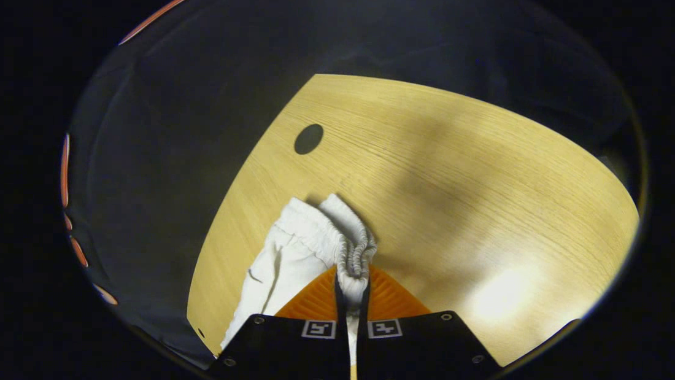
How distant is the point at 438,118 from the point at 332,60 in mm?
314

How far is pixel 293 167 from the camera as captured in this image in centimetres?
27.0

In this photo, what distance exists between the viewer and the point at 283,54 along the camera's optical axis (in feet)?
0.91

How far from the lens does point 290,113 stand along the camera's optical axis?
1.125ft

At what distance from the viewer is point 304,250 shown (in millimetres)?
195

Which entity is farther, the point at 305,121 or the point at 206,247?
the point at 206,247

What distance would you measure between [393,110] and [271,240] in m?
0.23

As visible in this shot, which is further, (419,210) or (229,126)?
(229,126)

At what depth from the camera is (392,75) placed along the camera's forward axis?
1.239 feet

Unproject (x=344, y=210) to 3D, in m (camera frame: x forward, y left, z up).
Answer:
(0.188, -0.007, -0.023)

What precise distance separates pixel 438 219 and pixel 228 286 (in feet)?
1.18

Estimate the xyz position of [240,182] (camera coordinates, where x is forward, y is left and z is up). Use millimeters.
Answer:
(358, 194, 17)

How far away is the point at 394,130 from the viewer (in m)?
0.20

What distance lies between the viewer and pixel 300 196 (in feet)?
0.79

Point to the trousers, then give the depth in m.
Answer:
(289,252), 0.204 m

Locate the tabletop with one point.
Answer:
(445, 160)

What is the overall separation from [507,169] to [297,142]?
0.27 meters

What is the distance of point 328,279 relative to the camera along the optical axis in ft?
0.39

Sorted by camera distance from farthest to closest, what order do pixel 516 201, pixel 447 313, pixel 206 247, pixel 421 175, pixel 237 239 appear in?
1. pixel 206 247
2. pixel 237 239
3. pixel 421 175
4. pixel 516 201
5. pixel 447 313

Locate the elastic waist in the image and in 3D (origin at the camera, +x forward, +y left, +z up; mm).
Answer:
[356, 246], at (161, -16, -55)
